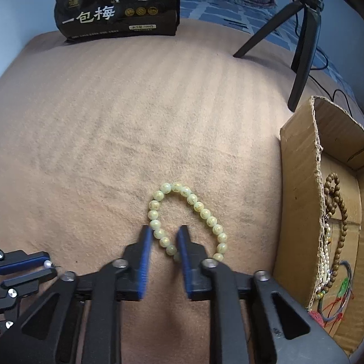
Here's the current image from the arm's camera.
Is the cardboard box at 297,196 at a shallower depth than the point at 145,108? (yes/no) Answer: Yes.
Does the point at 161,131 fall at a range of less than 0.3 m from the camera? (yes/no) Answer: Yes.
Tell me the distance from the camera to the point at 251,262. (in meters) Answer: 0.117
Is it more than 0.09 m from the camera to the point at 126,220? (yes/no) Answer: Yes.
